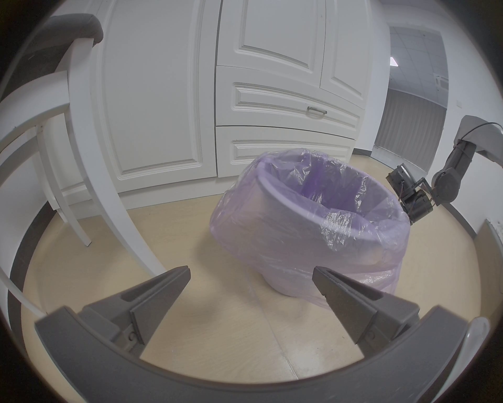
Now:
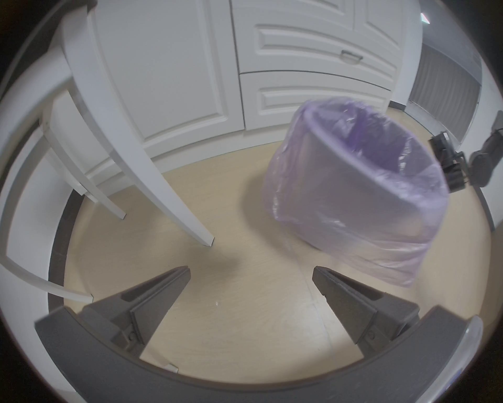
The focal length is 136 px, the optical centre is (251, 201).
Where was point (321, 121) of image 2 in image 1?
[275, 170]
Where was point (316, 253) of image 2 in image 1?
[282, 298]
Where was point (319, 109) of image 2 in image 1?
[274, 160]
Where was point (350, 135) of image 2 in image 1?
[307, 181]
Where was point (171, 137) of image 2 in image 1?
[147, 175]
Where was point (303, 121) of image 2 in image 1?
[255, 171]
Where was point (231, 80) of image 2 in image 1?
[208, 131]
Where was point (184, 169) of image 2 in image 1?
[155, 208]
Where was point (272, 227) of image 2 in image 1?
[235, 273]
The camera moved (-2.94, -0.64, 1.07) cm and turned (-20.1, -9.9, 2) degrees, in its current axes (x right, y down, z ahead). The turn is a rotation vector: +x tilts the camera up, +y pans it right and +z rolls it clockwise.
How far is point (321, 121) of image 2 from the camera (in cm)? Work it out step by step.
Same point in image 1: (275, 170)
Lens distortion: too large to triangulate
Depth by eye ~ 16.3 cm
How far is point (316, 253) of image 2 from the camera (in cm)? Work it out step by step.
Same point in image 1: (282, 298)
Lens distortion: too large to triangulate
Depth by eye ~ 27.9 cm
